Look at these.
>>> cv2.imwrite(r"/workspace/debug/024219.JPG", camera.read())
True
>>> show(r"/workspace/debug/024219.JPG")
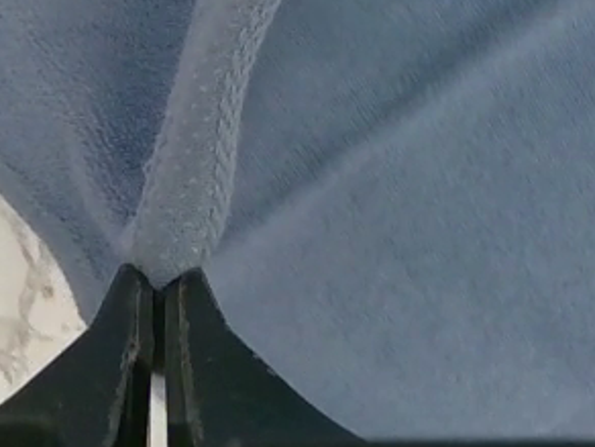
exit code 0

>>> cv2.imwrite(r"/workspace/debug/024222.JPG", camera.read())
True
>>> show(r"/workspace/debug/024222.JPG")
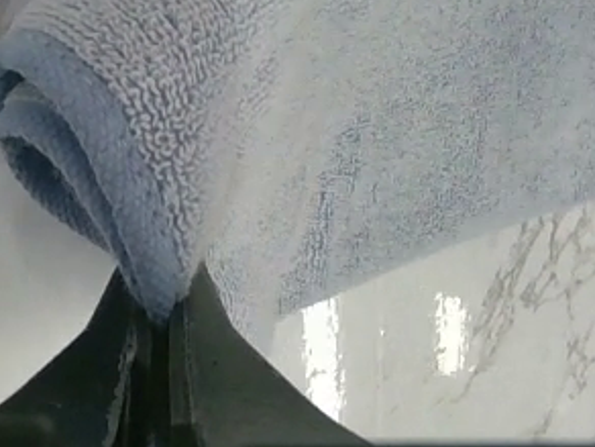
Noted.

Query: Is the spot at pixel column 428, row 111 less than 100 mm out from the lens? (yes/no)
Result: No
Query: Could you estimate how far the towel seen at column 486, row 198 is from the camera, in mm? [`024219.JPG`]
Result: 280
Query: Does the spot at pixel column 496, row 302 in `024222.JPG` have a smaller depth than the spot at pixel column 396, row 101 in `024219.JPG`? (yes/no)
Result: No
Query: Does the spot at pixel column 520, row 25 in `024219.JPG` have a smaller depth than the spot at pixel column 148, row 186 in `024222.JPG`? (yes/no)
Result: No
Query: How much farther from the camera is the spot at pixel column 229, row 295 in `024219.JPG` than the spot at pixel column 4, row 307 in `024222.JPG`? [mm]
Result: 70
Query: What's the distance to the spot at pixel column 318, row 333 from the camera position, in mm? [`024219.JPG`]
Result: 283
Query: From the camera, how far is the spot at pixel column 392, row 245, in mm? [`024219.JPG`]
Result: 280
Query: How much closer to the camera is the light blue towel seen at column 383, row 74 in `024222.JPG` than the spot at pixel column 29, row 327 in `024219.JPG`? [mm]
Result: 56
